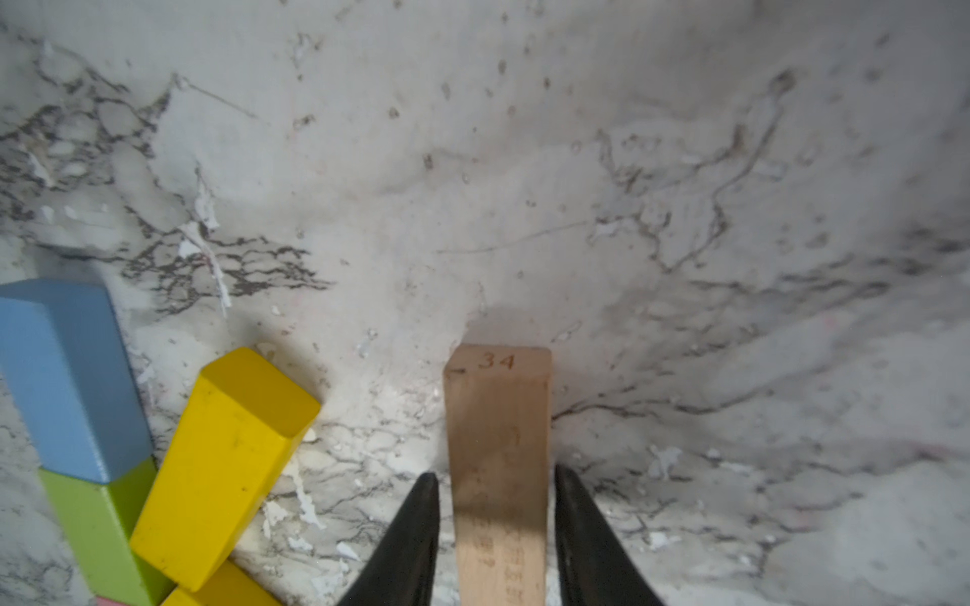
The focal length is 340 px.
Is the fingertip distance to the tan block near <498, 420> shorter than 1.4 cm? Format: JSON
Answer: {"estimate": false}
